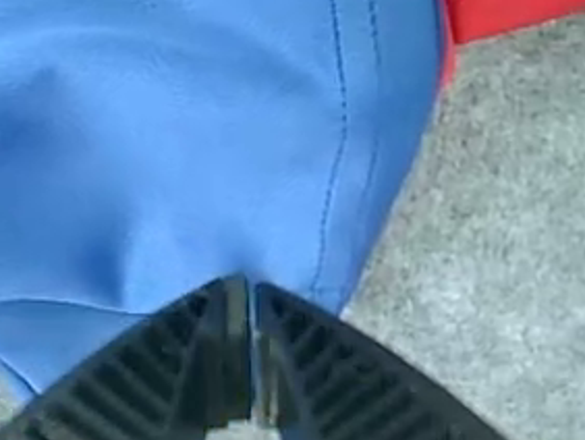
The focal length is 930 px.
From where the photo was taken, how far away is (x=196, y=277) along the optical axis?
0.193 m

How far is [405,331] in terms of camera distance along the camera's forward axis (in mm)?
212

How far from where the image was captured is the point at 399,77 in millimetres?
162

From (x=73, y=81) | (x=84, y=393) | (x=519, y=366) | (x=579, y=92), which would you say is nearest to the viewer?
(x=84, y=393)

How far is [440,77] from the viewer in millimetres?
167

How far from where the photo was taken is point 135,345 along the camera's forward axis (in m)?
0.115

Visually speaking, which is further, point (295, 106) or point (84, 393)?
point (295, 106)

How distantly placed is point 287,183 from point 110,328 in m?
0.051

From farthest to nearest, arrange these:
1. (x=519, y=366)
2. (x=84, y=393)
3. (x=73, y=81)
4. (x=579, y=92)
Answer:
1. (x=519, y=366)
2. (x=579, y=92)
3. (x=73, y=81)
4. (x=84, y=393)

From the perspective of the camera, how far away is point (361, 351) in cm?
11.4

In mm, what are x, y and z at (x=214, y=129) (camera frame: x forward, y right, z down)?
(171, -14, -17)

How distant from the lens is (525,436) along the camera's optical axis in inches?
8.63

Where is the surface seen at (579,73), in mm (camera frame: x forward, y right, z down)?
(188, 58, -30)

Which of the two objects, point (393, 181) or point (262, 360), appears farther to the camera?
point (393, 181)

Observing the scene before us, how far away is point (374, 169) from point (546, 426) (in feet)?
0.273

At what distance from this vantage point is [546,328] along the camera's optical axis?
0.210m

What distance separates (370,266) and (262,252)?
0.028m

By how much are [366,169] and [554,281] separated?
58 millimetres

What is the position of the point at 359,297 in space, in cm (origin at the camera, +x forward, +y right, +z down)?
(20.9, 1.5, 1.7)

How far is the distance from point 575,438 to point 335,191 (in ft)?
0.291

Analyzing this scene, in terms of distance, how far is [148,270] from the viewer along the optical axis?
0.634ft

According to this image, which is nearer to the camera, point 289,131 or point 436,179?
point 289,131

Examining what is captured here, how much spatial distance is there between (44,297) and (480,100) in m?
0.096
